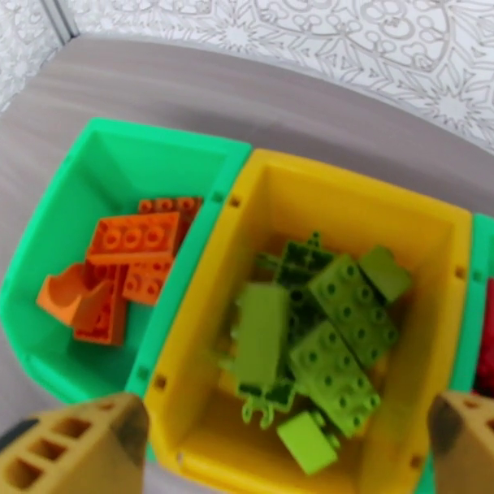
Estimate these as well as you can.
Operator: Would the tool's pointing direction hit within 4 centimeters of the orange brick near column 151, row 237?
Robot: no
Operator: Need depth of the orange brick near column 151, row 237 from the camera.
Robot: From the look of it, the orange brick near column 151, row 237 is 20.0 centimeters from the camera.
